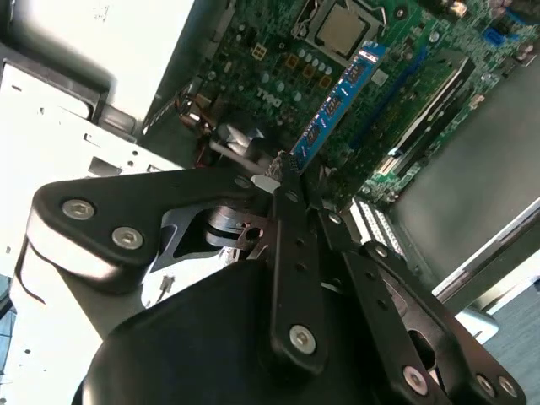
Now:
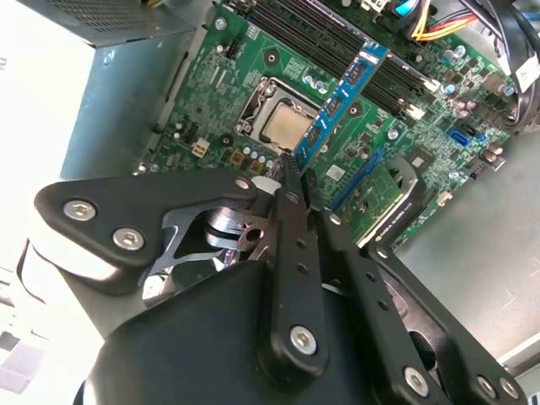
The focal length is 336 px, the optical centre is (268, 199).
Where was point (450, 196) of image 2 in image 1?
[482, 98]
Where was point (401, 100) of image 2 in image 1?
[444, 1]
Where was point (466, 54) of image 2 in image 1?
out of view
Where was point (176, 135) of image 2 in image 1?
[238, 37]
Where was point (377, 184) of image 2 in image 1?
[425, 74]
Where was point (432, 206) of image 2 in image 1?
[464, 110]
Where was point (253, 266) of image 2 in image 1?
on the gripper
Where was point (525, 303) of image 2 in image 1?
out of view
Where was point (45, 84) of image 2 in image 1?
out of view
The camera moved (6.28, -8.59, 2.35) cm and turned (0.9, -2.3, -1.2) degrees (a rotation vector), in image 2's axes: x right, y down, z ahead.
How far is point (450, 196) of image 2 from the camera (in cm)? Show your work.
In image 1: (482, 98)
Lens distortion: small
Corrected for the turn = (482, 98) rotated by (-0.9, 2.3, 1.2) degrees = (503, 106)
Shift in y = 106 - 196 = -90 px
Pixels from centre = 106 - 199 = -93 px
Depth = (focal length · move down - pixels from centre · move ahead) / shift = (336 · (-8.59) - (-93) · 2.35) / (-90) = (-2886.24 - (-218.55)) / (-90) = -2667.69 / (-90) = 29.6 cm
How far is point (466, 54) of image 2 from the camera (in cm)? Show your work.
In image 1: out of view, so can't triangulate
Depth ≈ 23.9 cm
